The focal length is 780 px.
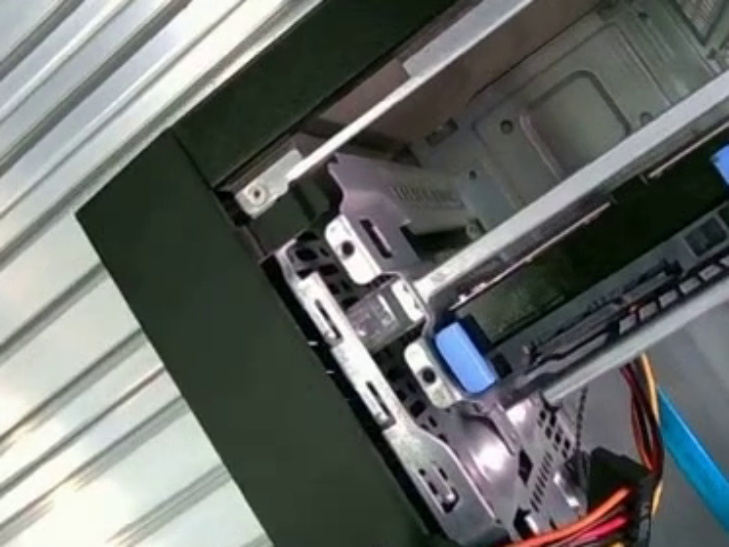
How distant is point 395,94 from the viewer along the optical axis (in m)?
0.171

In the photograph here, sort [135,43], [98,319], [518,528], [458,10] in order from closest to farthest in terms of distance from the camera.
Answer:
[458,10], [518,528], [135,43], [98,319]

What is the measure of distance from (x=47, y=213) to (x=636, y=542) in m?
0.338

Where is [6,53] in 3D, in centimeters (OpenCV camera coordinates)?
(-18.5, -11.4, 40.4)

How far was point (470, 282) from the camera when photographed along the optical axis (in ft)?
0.611

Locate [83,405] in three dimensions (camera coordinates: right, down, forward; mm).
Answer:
(-147, 69, 412)

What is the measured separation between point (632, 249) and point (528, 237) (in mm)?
23

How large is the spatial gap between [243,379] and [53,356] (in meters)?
0.269

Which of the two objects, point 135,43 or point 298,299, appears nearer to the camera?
point 298,299

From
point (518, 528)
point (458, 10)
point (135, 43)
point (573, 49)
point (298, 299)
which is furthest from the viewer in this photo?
point (135, 43)

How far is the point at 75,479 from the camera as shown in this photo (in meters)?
0.417

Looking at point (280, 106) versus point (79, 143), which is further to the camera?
point (79, 143)

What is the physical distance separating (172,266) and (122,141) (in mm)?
226

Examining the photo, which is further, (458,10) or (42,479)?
(42,479)

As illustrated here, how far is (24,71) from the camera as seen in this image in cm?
40.2

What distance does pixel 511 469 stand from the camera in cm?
22.4

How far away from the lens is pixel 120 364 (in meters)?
0.403

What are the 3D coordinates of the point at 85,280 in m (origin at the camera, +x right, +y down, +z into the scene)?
(-0.144, 0.003, 0.406)

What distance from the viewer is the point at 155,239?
18.7 cm

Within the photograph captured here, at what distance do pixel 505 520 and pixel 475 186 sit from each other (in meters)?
0.162

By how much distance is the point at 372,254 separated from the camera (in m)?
0.188

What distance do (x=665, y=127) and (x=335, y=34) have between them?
7.5cm

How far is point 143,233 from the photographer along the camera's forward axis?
18.8 centimetres
